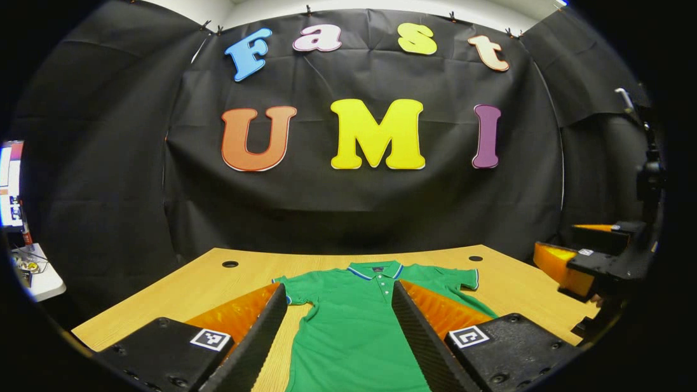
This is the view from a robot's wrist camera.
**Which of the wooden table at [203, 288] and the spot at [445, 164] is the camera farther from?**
the spot at [445, 164]

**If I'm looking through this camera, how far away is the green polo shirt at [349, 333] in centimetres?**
30.9 cm

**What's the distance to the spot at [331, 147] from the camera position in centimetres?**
70.9 cm

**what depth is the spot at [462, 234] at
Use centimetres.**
72.8 cm

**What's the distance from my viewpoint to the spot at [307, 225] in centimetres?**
73.1 cm

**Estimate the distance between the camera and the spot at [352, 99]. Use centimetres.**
68.4 cm

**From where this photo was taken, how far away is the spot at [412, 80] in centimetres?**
63.6 cm

